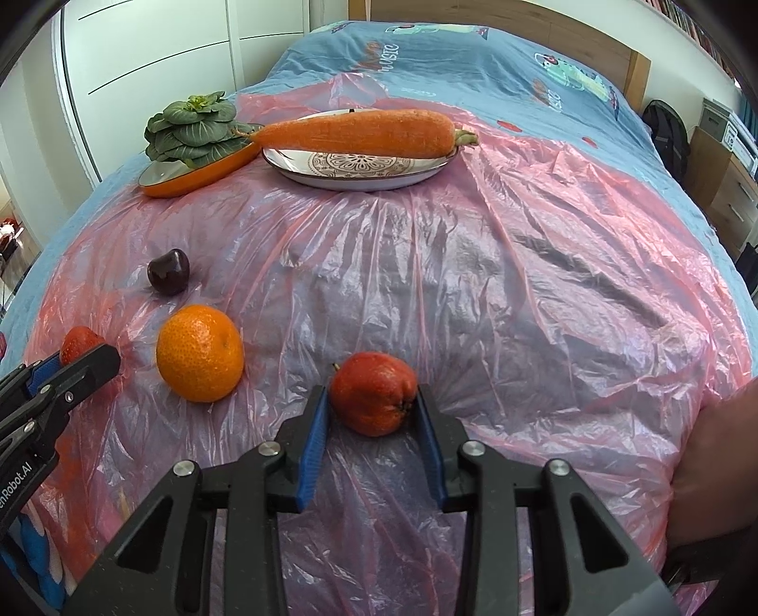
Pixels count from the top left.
the pink plastic sheet near column 521, row 266 ↔ the red pear near column 374, row 398 distance: 11 centimetres
the red pear near column 374, row 398 real width: 3 centimetres
further back: the red pear near column 374, row 398 or the carrot near column 356, row 133: the carrot
